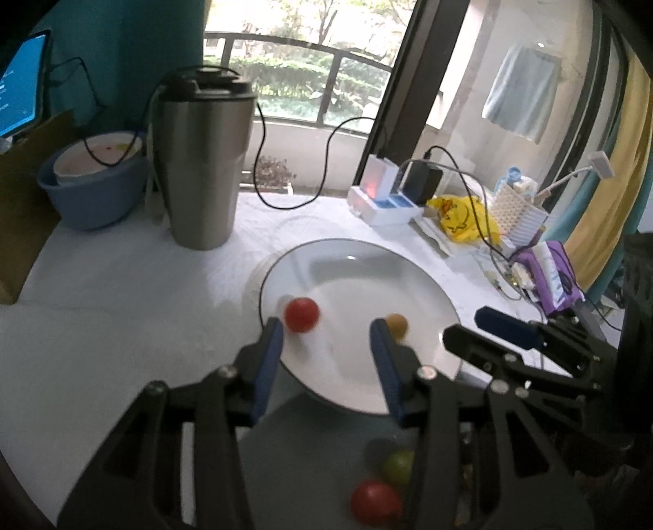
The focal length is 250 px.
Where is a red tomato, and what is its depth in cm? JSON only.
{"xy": [301, 314], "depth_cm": 17.8}
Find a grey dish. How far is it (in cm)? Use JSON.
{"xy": [310, 457], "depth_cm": 12.6}
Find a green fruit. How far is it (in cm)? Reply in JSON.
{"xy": [398, 467], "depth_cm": 11.0}
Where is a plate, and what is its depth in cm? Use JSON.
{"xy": [367, 269], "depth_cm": 25.9}
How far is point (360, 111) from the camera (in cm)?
177.8
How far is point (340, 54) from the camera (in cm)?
136.6
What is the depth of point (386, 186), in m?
0.340
